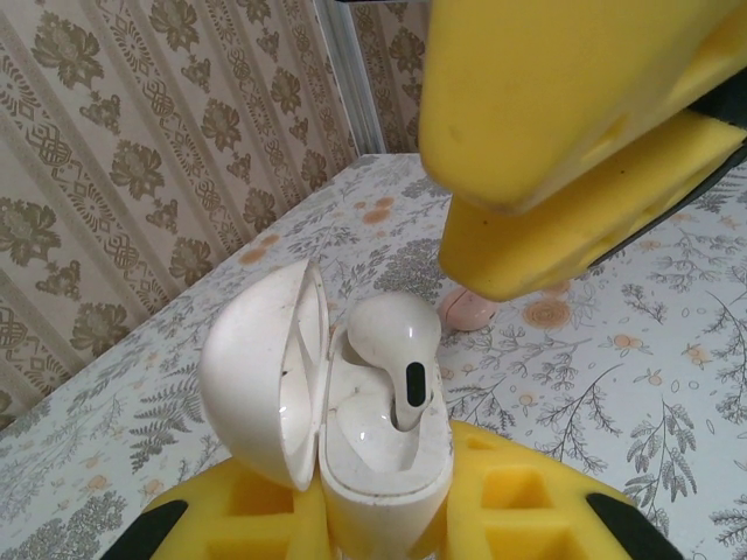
### I'm curious how wide the lid is. Give it in mm.
I'd say 21 millimetres.

